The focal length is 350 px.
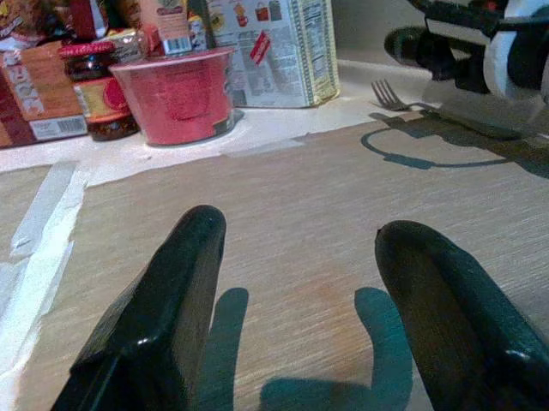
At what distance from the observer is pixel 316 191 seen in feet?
0.76

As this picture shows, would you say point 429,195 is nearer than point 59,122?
Yes

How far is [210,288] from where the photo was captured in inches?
3.57

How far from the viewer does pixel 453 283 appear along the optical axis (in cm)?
6.9

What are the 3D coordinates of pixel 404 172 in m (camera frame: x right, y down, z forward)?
(0.088, -0.022, 0.238)

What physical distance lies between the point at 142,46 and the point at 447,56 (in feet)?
1.09

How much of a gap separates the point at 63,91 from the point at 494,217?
18.90 inches

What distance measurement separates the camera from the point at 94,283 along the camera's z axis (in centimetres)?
16.9

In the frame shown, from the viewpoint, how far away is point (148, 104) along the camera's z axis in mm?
347

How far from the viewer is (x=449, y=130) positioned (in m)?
0.30

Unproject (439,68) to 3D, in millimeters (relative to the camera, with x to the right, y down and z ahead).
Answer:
(93, -78, 198)

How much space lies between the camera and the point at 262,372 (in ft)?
0.39

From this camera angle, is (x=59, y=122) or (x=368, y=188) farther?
(x=59, y=122)

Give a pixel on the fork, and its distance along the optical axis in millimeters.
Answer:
(390, 92), 433 millimeters

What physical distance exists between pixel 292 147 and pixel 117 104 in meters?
0.24

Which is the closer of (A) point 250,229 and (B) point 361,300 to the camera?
(B) point 361,300

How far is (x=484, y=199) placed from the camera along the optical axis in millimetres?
196

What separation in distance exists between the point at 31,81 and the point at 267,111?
0.953ft
